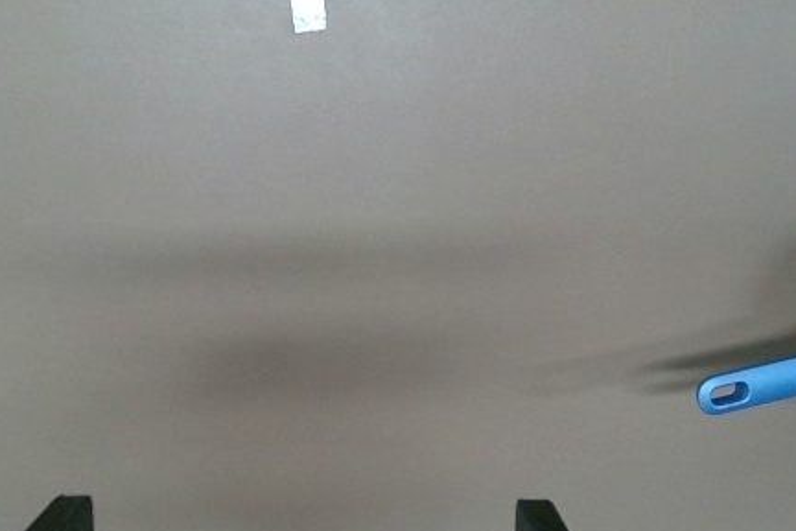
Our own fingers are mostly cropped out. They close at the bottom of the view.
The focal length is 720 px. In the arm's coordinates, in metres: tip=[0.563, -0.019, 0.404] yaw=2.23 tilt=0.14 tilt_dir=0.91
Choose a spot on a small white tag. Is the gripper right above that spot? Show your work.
Small white tag: pixel (306, 11)
Where the gripper would land: (320, 208)
Offset right in the image ≈ -0.007 m
Offset up in the image ≈ 0.148 m
Image right, in the arm's axes = (cos(yaw), sin(yaw)) = (cos(2.23), sin(2.23)) = (-0.612, 0.790)
Image up, in the arm's axes = (-sin(yaw), cos(yaw)) = (-0.790, -0.612)
Move = offset right × image right + offset up × image up = -0.007 × (-0.612, 0.790) + 0.148 × (-0.790, -0.612) = (-0.113, -0.096) m
New position = tip + move = (0.563, -0.019) + (-0.113, -0.096) = (0.450, -0.115) m
Length of the move = √((-0.113)² + (-0.096)²) = 0.148 m
Lined up (within 0.02 m)? 0.148 ≥ 0.02, so no
